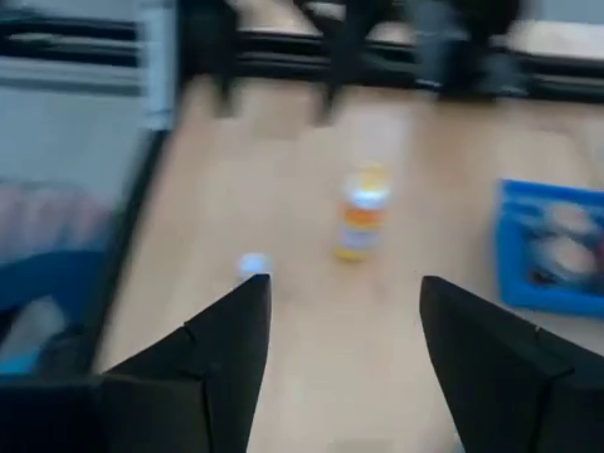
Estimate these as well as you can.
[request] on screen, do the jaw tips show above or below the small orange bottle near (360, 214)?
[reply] Below.
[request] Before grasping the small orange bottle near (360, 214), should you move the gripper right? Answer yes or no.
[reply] Yes.
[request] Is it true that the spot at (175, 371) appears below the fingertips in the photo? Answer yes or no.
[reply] Yes.
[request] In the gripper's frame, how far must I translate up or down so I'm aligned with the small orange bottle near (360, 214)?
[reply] Down 5.2 centimetres.
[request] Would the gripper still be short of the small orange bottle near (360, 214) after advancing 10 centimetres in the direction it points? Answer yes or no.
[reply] Yes.
